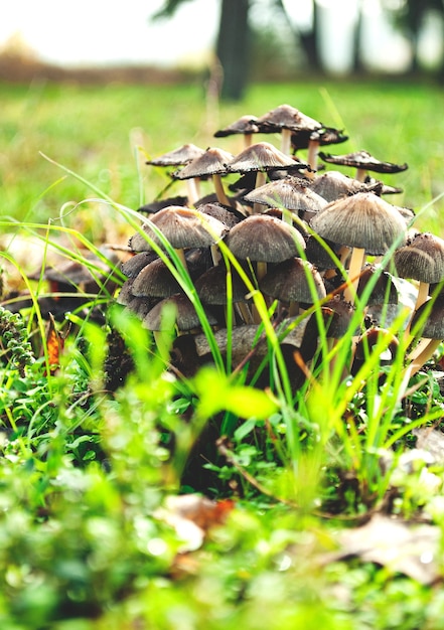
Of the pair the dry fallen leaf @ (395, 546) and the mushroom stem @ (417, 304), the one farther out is the mushroom stem.
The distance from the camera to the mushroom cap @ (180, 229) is 42 centimeters.
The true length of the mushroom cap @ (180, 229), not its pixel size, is 4 centimeters.
